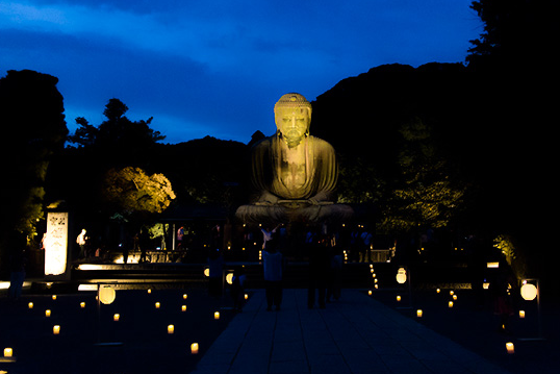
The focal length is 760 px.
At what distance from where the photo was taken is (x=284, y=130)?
3298 centimetres

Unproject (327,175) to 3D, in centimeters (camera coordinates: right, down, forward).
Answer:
(210, -51, 3352)

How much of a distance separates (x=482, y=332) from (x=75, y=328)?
287 inches

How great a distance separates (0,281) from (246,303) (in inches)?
609

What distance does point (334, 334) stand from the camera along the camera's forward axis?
12.5 m

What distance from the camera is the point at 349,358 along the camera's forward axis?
9987 mm

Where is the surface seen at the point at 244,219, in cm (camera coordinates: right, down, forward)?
(-152, 137, 3238)

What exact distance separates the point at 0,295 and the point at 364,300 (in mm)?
11267

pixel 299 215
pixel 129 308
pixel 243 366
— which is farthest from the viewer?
pixel 299 215

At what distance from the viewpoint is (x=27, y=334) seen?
1322cm

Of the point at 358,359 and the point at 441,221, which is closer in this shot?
the point at 358,359

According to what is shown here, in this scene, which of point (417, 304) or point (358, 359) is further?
point (417, 304)

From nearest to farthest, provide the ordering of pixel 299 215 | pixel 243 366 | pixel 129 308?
pixel 243 366 < pixel 129 308 < pixel 299 215

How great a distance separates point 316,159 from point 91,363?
78.4 feet

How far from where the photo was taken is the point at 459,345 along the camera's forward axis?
441 inches

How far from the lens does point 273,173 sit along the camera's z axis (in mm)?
33358

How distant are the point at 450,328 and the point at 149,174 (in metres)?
40.3

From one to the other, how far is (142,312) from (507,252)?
10.1 meters

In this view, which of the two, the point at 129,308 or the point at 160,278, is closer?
the point at 129,308

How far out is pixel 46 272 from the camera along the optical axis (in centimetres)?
2515

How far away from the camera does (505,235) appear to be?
2060 centimetres

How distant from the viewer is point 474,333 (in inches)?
499

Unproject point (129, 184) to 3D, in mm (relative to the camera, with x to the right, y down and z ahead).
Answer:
(-7746, -112, 39311)
